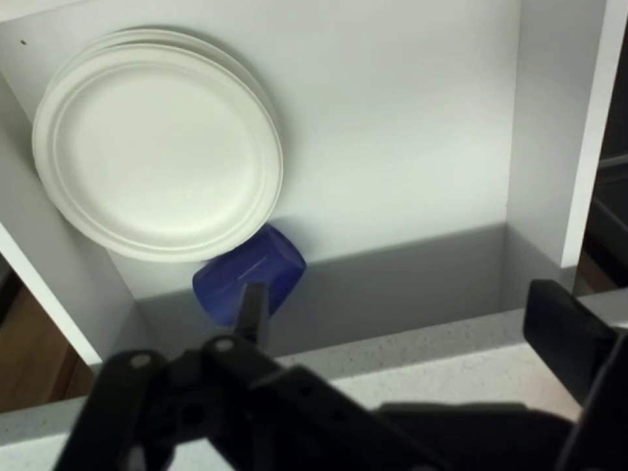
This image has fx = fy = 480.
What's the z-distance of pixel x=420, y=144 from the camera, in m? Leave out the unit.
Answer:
0.404
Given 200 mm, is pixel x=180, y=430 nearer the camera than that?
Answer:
yes
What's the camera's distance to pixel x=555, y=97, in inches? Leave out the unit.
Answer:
13.1
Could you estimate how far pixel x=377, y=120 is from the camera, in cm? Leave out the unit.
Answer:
38.9
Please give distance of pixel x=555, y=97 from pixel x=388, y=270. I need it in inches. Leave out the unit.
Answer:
8.3
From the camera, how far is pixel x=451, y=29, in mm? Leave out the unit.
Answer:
354
